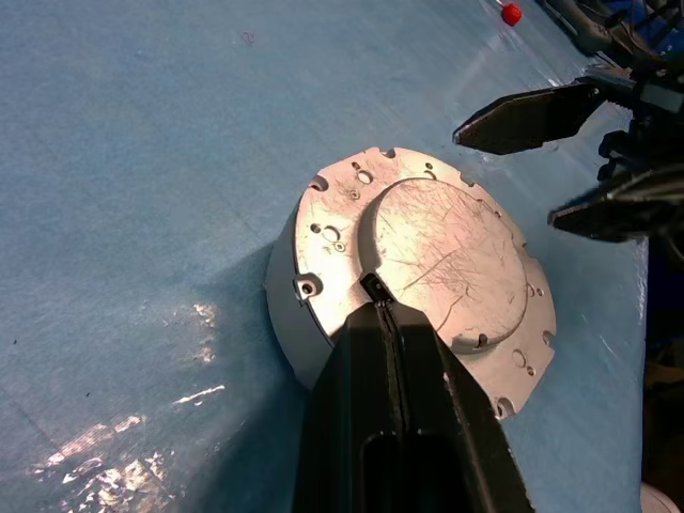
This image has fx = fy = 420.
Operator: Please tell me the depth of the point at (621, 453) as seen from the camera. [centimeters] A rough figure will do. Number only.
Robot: 21
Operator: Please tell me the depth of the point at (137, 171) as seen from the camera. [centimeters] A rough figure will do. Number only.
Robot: 14
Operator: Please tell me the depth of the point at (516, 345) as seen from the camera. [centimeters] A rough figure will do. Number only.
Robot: 13
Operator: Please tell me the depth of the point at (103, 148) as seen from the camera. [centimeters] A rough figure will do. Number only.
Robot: 14
